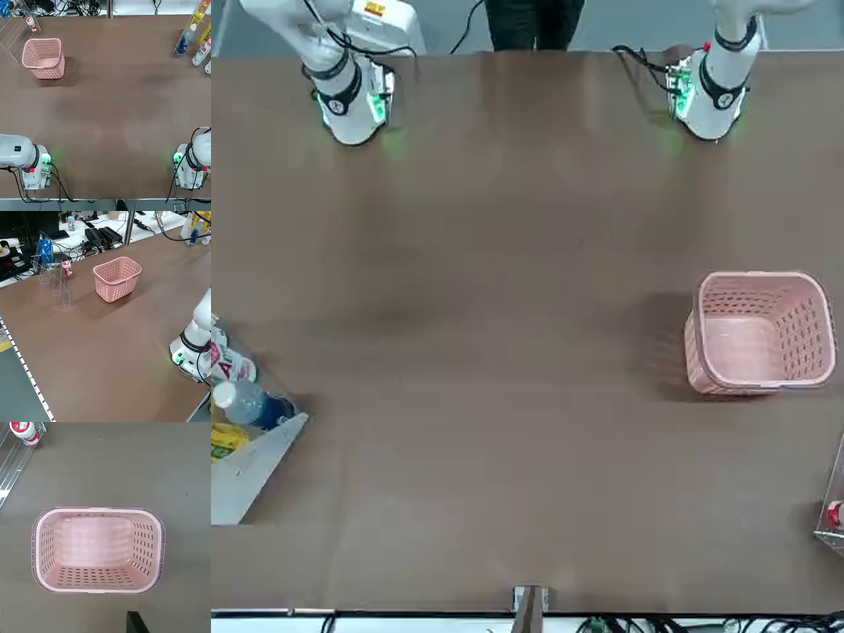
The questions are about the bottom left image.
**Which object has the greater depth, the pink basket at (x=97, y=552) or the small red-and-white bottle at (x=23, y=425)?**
the pink basket

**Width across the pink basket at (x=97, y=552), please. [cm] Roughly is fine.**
about 20cm

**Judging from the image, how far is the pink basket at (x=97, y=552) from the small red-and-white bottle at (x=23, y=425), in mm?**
about 391mm

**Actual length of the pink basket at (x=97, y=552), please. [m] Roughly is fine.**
about 0.30m

